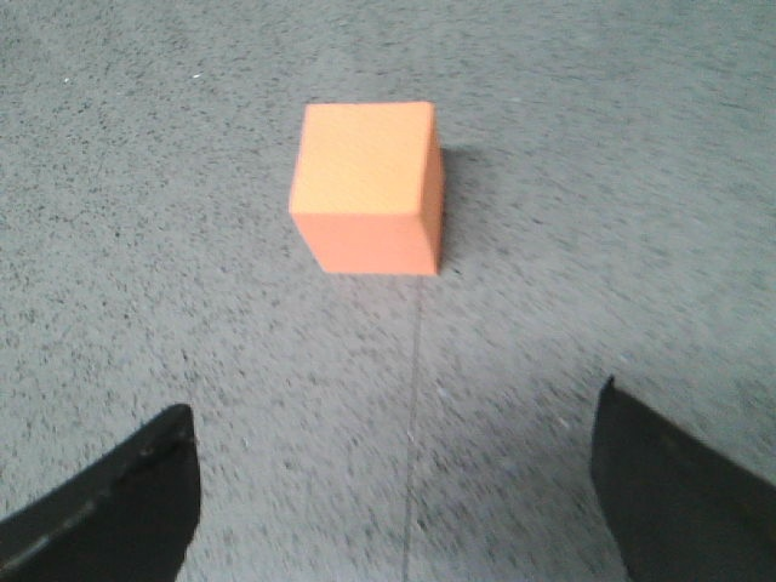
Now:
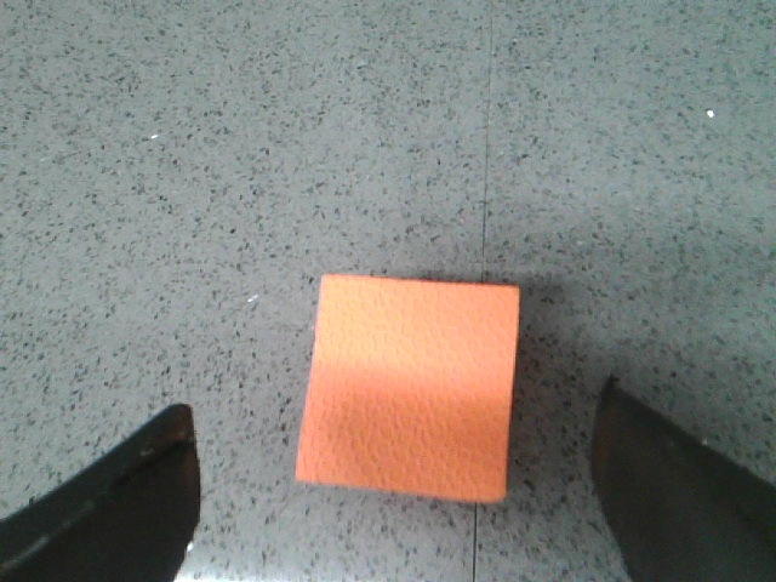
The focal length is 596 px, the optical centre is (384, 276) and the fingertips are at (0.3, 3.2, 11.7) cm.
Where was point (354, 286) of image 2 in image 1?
[326, 113]
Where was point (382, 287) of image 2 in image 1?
[344, 112]
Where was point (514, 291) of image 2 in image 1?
[429, 105]
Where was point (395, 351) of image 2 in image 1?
[349, 161]
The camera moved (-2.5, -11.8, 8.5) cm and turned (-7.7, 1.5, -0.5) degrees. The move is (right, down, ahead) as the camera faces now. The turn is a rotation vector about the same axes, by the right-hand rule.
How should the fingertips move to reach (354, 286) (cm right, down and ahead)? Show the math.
In image 1: (326, 113)
Lens distortion: small
Corrected for the turn = (326, 113) rotated by (7.7, -1.5, 0.5) degrees = (309, 22)
Parallax in y = 22 − 286 = -264 px
Pixels from centre = 22 − 276 = -254 px
Depth = (focal length × move down − pixels from centre × move ahead) / parallax = (596 × (-11.8) − (-254) × 8.5) / (-264) = (-7032.8 − (-2159)) / (-264) = -4873.8 / (-264) = 18.5 cm
Right of the camera = (x − centre x) × depth / focal length = (354 − 384) × 18.5 / 596 = -0.9 cm
Down from the camera = (y − centre y) × depth / focal length = (286 − 276) × 18.5 / 596 = 0.3 cm
Offset = (right, down, depth) − fingertips = (-0.9, 0.3, 18.5) − (0.3, 3.2, 11.7) = (-1.2, -2.9, 6.8) cm
If I closed now, would that point be between the fingertips? no
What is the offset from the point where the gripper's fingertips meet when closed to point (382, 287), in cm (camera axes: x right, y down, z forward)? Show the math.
In image 1: (344, 112)
Lens distortion: small
Corrected for the turn = (344, 112) rotated by (7.7, -1.5, 0.5) degrees = (328, 21)
Parallax in y = 21 − 287 = -266 px
Pixels from centre = 21 − 276 = -255 px
Depth = (focal length × move down − pixels from centre × move ahead) / parallax = (596 × (-11.8) − (-255) × 8.5) / (-266) = (-7032.8 − (-2167.5)) / (-266) = -4865.3 / (-266) = 18.3 cm
Right of the camera = (x − centre x) × depth / focal length = (382 − 384) × 18.3 / 596 = -0.1 cm
Down from the camera = (y − centre y) × depth / focal length = (287 − 276) × 18.3 / 596 = 0.3 cm
Offset = (right, down, depth) − fingertips = (-0.1, 0.3, 18.3) − (0.3, 3.2, 11.7) = (-0.4, -2.9, 6.6) cm
If I closed now, would that point be between the fingertips? no
